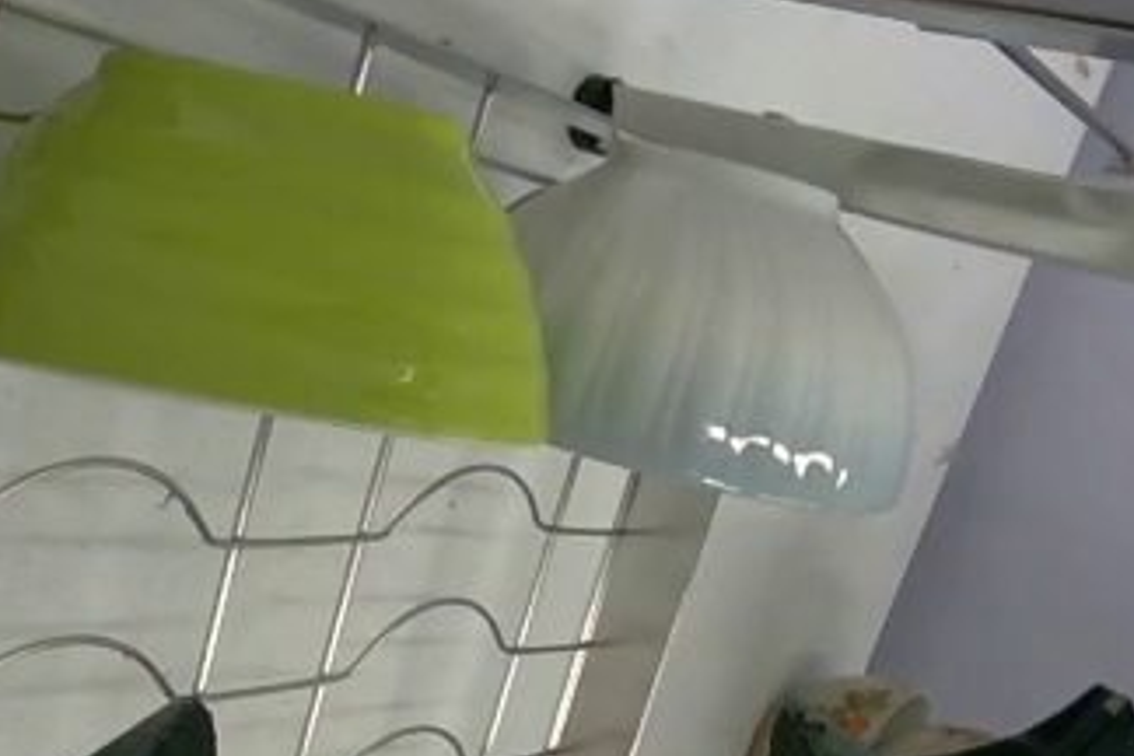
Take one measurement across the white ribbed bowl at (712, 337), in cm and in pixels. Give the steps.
True size: about 6.9 cm
Edges: (676, 477), (750, 168)
Apparent size = sqrt((750 - 676)^2 + (477 - 168)^2) = 318 px
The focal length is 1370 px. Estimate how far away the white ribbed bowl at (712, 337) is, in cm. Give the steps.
Distance = focal length * true size / apparent size = 1370 * 6.9 / 318 = 29.7 cm
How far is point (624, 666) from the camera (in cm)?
44.1
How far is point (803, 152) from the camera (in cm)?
36.3
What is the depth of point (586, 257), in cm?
27.7
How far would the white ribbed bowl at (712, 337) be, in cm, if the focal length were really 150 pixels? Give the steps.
Distance = focal length * true size / apparent size = 150 * 6.9 / 318 = 3.3 cm
